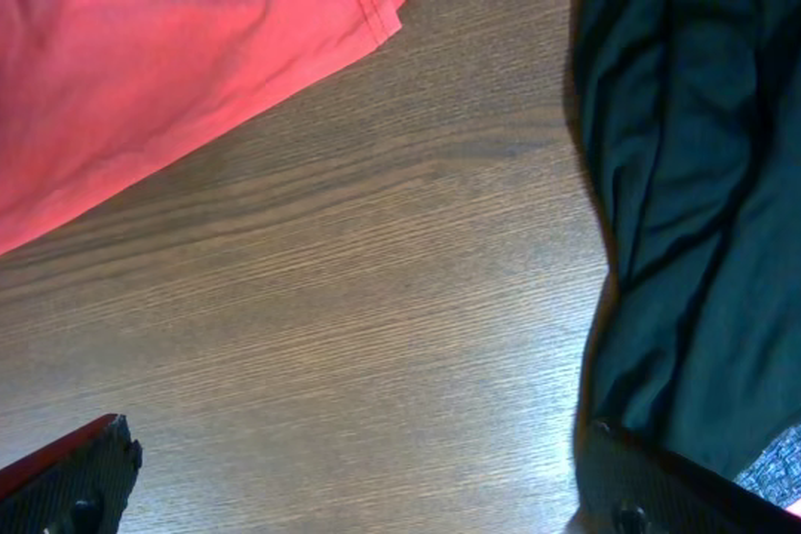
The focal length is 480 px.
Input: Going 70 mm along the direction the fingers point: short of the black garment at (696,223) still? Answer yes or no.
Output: Yes.
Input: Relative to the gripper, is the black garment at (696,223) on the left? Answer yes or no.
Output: No.
